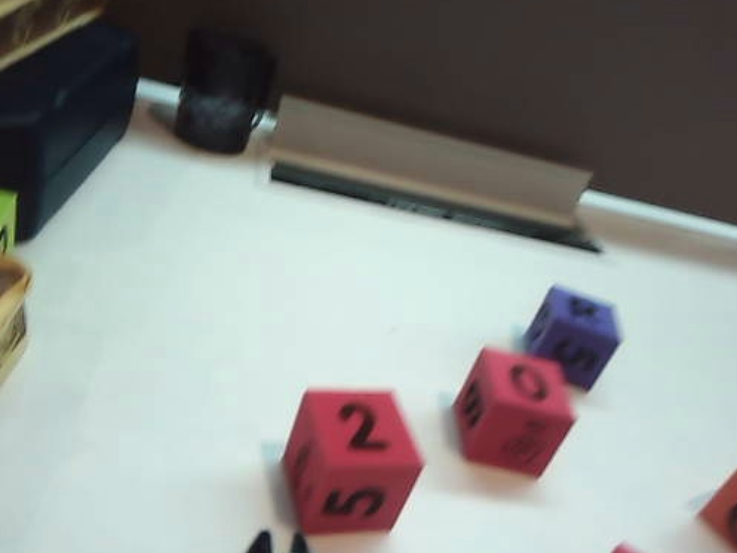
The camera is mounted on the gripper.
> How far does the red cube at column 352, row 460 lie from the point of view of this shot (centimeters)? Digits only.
31.0
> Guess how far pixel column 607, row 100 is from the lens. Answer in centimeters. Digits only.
77.3
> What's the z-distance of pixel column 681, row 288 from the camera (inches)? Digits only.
28.9
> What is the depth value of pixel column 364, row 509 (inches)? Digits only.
12.9
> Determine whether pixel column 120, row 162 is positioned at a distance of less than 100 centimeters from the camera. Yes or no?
yes
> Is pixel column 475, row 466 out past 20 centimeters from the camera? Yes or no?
yes
